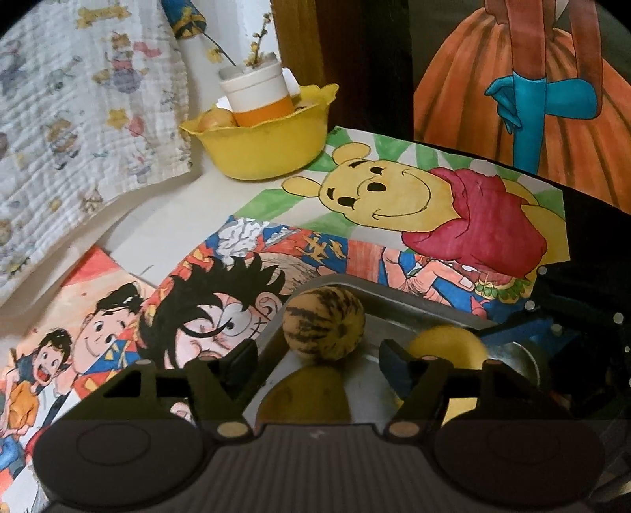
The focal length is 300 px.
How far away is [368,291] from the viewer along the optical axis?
22.2cm

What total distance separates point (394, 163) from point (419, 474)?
39.4 centimetres

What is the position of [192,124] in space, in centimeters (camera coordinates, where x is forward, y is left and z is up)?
(34.3, 17.6, 20.7)

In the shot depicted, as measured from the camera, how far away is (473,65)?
16.25 inches

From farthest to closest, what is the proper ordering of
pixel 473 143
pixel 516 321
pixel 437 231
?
pixel 473 143, pixel 437 231, pixel 516 321

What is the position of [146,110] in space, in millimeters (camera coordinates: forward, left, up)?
(283, 221, 208)

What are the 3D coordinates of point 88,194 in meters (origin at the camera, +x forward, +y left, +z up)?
(0.262, 0.278, 0.095)

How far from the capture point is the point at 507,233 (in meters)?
0.268

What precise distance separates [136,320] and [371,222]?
0.260 metres

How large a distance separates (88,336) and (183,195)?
0.810ft

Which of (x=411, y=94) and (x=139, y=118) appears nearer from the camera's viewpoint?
(x=139, y=118)

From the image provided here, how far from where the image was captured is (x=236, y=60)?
0.398m

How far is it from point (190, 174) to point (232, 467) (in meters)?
0.457

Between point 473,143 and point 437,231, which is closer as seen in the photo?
point 437,231

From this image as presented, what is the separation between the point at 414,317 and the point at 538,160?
1.818 ft

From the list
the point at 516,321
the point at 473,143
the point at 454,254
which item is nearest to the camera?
the point at 516,321

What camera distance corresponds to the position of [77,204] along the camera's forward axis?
0.826ft

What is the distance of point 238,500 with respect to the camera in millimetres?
34

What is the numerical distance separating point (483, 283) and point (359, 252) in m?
0.109

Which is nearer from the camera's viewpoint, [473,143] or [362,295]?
[362,295]

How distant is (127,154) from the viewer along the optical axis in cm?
28.8

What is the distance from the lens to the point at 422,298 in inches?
8.17

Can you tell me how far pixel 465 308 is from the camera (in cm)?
19.9
